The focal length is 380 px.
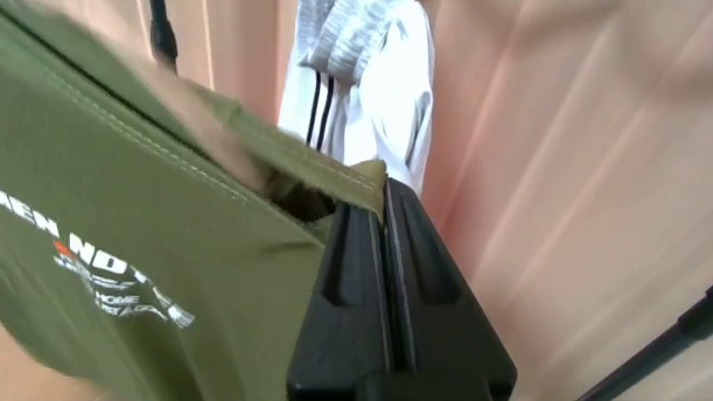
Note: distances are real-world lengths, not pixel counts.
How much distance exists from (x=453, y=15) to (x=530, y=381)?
87.4 cm

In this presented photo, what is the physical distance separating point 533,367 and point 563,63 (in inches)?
28.44

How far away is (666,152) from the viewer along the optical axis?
0.507 meters

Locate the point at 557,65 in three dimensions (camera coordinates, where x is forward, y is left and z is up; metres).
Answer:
(0.503, -0.265, 0.178)

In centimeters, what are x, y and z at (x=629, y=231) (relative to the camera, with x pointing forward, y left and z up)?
(59.5, -43.0, -4.9)

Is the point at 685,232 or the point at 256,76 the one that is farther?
the point at 256,76

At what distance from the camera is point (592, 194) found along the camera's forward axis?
582mm

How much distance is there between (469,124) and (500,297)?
1.310ft

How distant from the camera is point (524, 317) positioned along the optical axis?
80.1 centimetres

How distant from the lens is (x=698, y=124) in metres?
0.474

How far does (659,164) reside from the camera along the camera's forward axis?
0.520m

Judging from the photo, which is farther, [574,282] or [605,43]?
[574,282]

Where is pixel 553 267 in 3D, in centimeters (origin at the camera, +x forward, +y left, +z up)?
(69.2, -36.1, -12.4)

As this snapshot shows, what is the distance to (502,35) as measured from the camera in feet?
1.579

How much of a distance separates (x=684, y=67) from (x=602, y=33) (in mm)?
98

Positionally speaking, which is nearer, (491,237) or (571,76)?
(571,76)

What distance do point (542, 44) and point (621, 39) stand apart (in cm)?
8.6

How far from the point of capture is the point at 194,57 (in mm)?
723

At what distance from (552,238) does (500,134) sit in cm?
21.6

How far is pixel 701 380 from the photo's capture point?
713 millimetres

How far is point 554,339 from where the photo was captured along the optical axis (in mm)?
813
